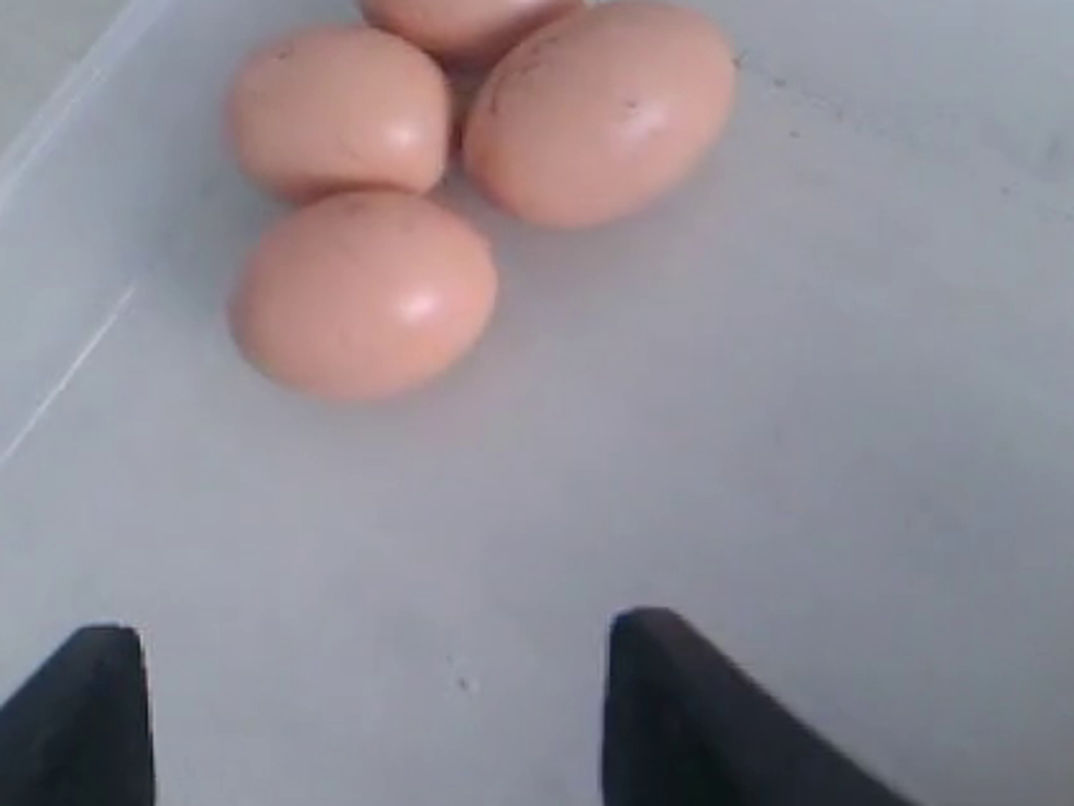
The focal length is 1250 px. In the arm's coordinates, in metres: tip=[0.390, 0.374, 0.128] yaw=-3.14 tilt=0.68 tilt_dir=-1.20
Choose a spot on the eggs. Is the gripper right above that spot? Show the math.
Eggs: at (366, 292)
Going straight down, the gripper lands at: (550, 716)
Gap right in the picture: about -0.030 m
Gap up in the picture: about 0.080 m
Picture right, in the arm's axes = (cos(yaw), sin(yaw)) = (cos(-3.14), sin(-3.14)) = (-1.000, -0.002)
Picture up, in the arm's axes = (-sin(yaw), cos(yaw)) = (0.002, -1.000)
Move = gap right * picture right + gap up * picture up = -0.030 * (-1.000, -0.002) + 0.080 * (0.002, -1.000) = (0.030, -0.080) m
Goal = tip + move = (0.390, 0.374) + (0.030, -0.080) = (0.420, 0.294) m
Length of the move = sqrt(0.030^2 + (-0.080)^2) = 0.085 m
Lined up (within 0.02 m)? 0.085 >= 0.02, so no
